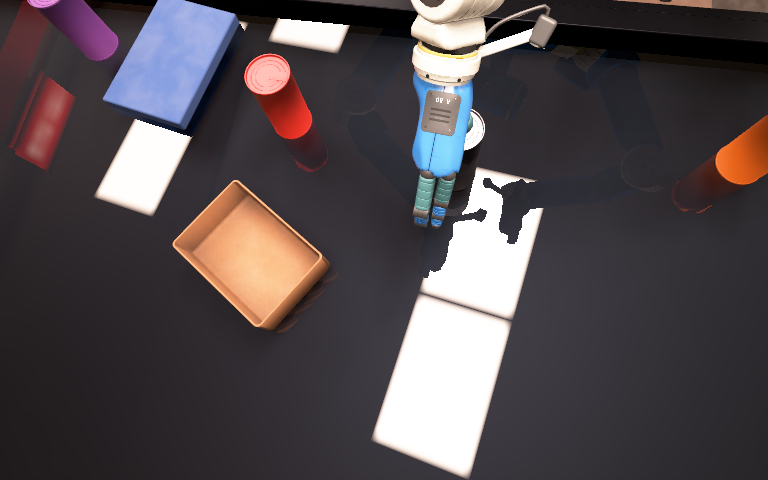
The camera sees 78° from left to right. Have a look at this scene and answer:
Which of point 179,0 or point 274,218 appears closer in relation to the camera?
point 274,218

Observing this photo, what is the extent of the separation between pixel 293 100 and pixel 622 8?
0.536m

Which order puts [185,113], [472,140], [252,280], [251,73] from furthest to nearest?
[185,113] > [252,280] > [251,73] > [472,140]

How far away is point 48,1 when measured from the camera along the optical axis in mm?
724

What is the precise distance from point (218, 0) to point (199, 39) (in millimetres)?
94

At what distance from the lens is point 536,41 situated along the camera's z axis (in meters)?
0.455

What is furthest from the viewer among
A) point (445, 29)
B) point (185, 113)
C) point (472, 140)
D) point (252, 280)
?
point (185, 113)

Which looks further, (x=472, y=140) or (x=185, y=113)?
(x=185, y=113)

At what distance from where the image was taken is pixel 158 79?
2.596ft

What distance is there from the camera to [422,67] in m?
0.450

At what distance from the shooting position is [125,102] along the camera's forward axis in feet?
2.576

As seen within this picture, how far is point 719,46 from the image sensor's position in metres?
0.734

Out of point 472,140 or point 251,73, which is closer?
point 472,140

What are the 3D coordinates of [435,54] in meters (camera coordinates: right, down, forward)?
(0.047, -0.170, 0.439)

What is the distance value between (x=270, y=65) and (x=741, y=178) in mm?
673

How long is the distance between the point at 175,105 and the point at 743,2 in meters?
2.107

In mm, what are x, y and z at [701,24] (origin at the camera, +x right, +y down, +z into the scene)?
(483, -328, 728)

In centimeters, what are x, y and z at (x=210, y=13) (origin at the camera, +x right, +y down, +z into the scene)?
(-29.7, -38.7, 81.8)

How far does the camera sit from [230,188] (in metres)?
0.694

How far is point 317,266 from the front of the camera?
0.653 meters

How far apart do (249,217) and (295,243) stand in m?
0.086

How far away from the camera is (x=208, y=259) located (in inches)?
28.39

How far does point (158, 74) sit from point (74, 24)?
0.459ft
